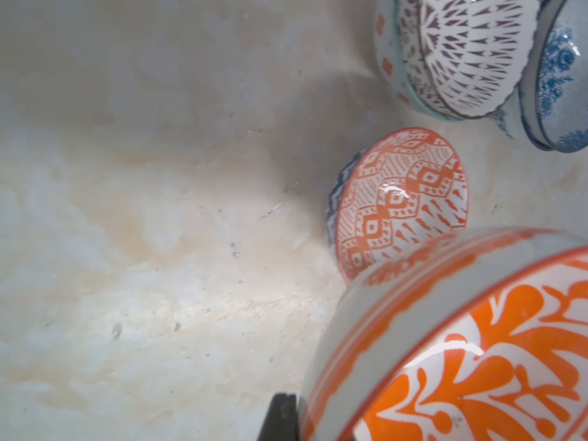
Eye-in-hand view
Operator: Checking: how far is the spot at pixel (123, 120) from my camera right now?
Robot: About 17.8 cm.
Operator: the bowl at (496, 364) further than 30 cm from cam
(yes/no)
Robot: No.
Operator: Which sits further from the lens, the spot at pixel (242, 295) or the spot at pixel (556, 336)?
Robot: The spot at pixel (242, 295).
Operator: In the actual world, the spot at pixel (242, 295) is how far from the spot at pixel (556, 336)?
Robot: About 17.7 cm.
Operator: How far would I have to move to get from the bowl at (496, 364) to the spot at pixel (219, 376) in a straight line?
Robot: About 18.3 cm.
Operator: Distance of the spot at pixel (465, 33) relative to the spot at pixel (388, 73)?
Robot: About 8.2 cm.
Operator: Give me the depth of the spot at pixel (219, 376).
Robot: About 23.8 cm.
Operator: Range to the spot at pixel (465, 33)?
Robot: About 23.5 cm.
